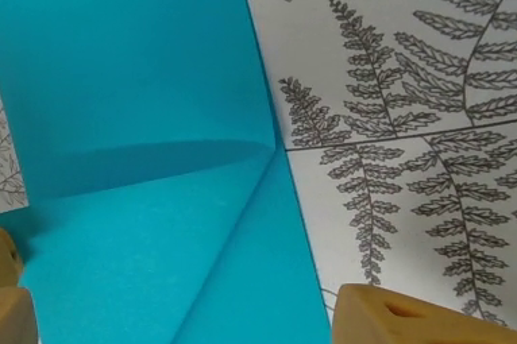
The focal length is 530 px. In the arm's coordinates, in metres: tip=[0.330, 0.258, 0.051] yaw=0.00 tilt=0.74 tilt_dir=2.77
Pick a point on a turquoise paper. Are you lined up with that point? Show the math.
Turquoise paper: pixel (170, 275)
Going straight down, the gripper lands at: (287, 246)
Offset right in the picture ≈ -0.035 m
Offset up in the picture ≈ -0.019 m
Picture right, in the arm's axes = (cos(yaw), sin(yaw)) = (cos(0.00), sin(0.00)) = (1.000, 0.000)
Picture up, in the arm's axes = (-sin(yaw), cos(yaw)) = (0.000, 1.000)
Move = offset right × picture right + offset up × picture up = -0.035 × (1.000, 0.000) + (-0.019) × (0.000, 1.000) = (-0.035, -0.019) m
New position = tip + move = (0.330, 0.258) + (-0.035, -0.019) = (0.295, 0.239) m
Distance to move = √((-0.035)² + (-0.019)²) = 0.040 m
Lined up (within 0.02 m)? 0.040 ≥ 0.02, so no
